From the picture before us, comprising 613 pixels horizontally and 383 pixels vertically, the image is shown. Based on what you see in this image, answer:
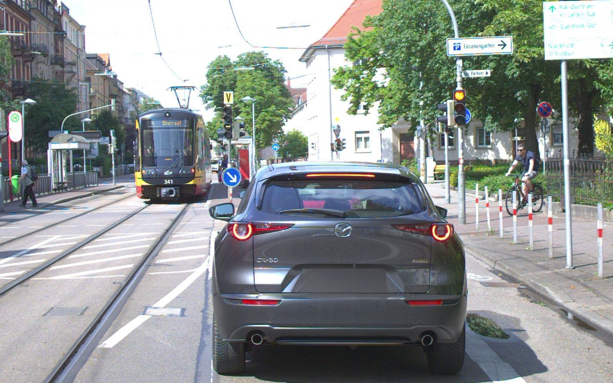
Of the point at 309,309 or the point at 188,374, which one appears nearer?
the point at 309,309

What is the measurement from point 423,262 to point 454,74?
3929cm

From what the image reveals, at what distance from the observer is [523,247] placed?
20.4 metres

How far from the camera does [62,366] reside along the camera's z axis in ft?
30.3

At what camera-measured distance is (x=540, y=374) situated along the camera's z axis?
363 inches

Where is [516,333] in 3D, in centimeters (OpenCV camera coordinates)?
(195, 131, 1143)

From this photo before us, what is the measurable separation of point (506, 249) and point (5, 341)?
11.2 metres

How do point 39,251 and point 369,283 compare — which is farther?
point 39,251

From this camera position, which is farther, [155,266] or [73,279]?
[155,266]

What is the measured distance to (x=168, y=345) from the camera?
10.4m

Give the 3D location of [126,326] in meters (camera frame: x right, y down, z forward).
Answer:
(-1.66, 1.23, 11.37)

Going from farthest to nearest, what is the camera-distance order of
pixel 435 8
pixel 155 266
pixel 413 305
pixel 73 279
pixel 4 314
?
pixel 435 8 > pixel 155 266 > pixel 73 279 > pixel 4 314 > pixel 413 305

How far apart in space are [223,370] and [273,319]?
0.77 meters

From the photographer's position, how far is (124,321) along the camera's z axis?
11.7m

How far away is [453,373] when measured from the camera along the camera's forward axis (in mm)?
8615

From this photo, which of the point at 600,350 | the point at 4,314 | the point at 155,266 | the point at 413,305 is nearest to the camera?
the point at 413,305

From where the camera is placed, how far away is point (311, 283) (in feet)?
25.9

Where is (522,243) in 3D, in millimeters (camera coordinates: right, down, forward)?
(3661, 870, 20893)

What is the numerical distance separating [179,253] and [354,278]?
1188 centimetres

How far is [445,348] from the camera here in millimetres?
8478

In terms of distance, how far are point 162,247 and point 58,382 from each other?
1316cm

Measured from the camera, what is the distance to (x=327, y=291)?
8245mm

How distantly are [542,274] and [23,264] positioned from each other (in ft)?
25.3
